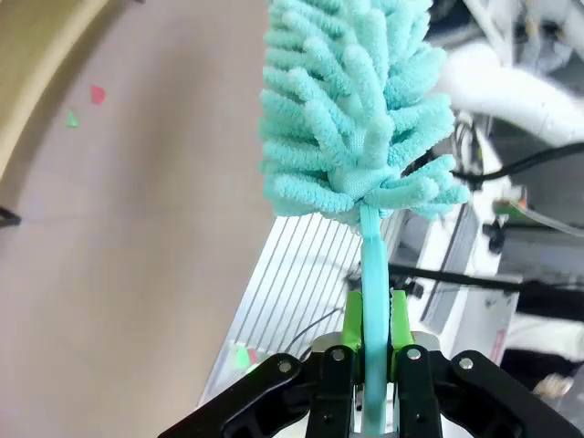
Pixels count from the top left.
- What is the depth value of the spot at (107, 297)?
- Around 430 mm.
- What is the depth value of the spot at (310, 112)?
- Around 117 mm.
- What is the depth value of the spot at (405, 200)?
- Around 117 mm.
- What is the depth value of the spot at (168, 182)?
- Around 479 mm.
- What is the depth value of the spot at (459, 160)?
- Around 986 mm.
- What is the depth value of the spot at (23, 150)?
- Around 350 mm.
- Camera-to-spot at (141, 296) range?
- Depth: 461 mm.
- What is the direct line distance between the spot at (459, 160) and the spot at (107, 297)?
- 1045 mm or so.
